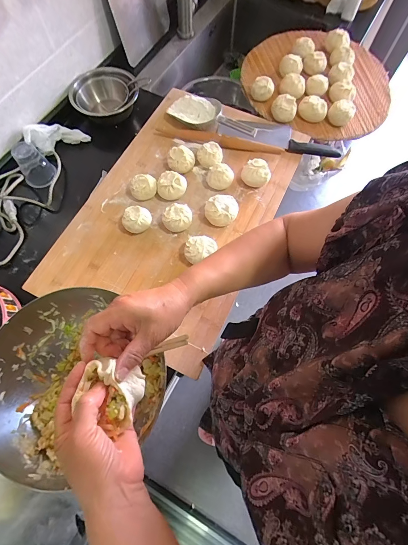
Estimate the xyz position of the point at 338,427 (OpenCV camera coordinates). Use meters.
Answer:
(0.090, 0.104, 0.186)

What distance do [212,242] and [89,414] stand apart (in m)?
0.392

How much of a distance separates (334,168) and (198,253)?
0.510 m

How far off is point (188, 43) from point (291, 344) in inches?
38.53

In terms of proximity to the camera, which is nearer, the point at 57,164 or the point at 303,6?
the point at 57,164

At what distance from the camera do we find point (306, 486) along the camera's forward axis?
0.685ft

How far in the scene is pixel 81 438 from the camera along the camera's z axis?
228 mm

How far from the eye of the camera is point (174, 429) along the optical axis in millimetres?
1109

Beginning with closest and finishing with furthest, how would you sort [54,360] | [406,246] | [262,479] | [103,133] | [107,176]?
[406,246]
[262,479]
[54,360]
[107,176]
[103,133]

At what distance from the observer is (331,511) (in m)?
0.187

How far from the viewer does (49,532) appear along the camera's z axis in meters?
0.323

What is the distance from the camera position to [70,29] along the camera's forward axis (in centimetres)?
65.1

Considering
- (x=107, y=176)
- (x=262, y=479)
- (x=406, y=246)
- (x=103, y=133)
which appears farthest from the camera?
(x=103, y=133)

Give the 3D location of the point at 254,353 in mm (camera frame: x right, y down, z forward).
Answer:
(55, 90, 308)

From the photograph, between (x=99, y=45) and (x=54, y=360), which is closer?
(x=54, y=360)

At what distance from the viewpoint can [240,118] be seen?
738mm

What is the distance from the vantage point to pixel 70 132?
2.305 feet

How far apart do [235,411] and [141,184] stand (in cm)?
47.9

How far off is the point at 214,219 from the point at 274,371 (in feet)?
1.250

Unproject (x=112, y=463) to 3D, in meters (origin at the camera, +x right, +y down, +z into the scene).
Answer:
(-0.079, 0.164, 0.234)

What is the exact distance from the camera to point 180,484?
1.041 m

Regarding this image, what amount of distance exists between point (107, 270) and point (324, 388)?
0.474 meters

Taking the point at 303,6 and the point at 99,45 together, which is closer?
the point at 99,45
